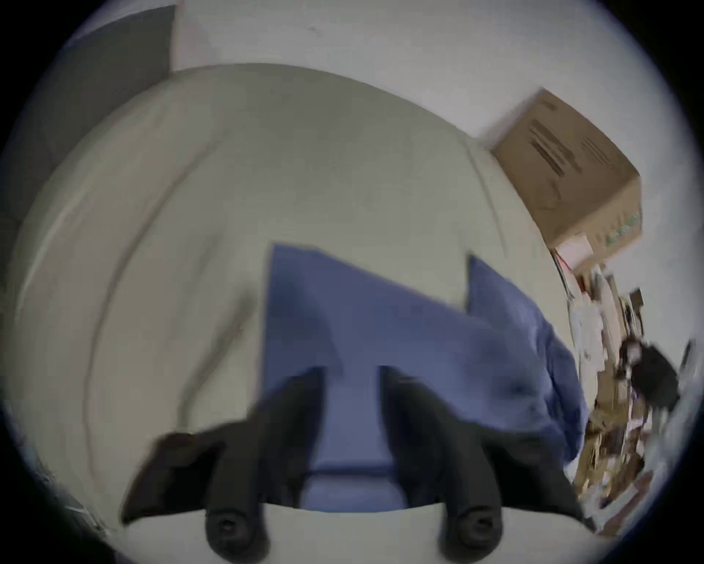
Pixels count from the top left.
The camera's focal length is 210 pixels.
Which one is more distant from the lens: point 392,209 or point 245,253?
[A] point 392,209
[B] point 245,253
A

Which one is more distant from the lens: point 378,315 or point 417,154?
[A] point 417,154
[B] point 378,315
A

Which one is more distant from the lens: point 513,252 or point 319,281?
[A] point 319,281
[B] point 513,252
B

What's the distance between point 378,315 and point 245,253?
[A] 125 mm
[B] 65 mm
A

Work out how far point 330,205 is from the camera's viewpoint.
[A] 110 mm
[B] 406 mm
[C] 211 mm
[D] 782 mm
C

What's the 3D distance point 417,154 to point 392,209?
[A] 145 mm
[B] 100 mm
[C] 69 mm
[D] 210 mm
D

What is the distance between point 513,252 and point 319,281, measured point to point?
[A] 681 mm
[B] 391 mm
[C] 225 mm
B

